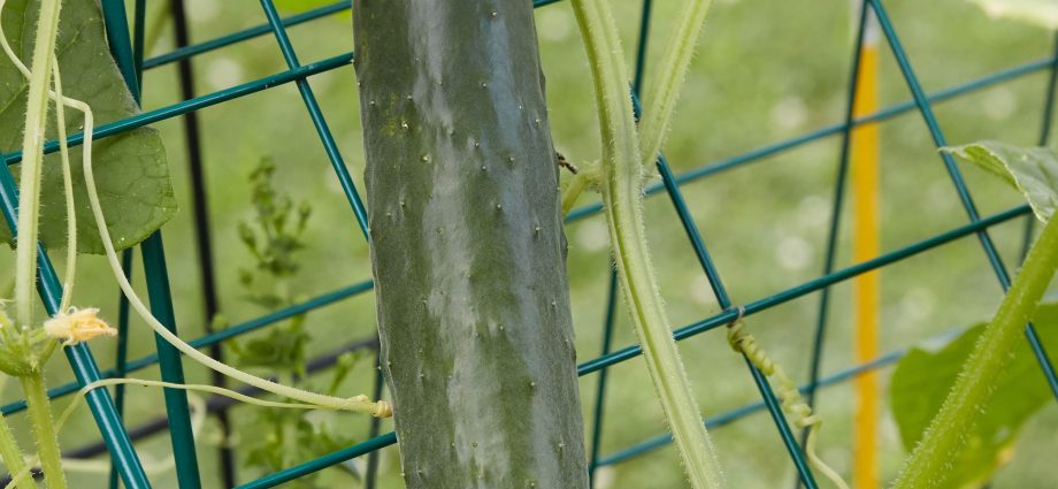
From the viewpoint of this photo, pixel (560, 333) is 522 mm away.
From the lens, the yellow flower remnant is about 499 mm away.
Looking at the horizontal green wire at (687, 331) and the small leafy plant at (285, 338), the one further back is the small leafy plant.
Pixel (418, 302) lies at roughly 514 mm from the camera.
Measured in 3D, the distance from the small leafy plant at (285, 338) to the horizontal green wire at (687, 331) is 272 mm.
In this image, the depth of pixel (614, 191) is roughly 546 mm.
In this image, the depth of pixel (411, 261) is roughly 517 mm.
